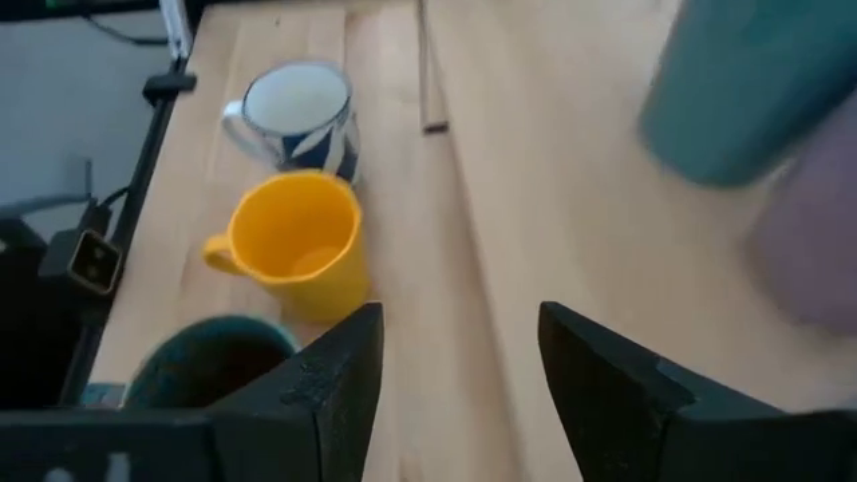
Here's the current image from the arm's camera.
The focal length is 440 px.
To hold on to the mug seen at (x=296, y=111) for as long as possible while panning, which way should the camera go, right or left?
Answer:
Left
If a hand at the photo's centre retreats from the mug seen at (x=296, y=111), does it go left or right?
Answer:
Right
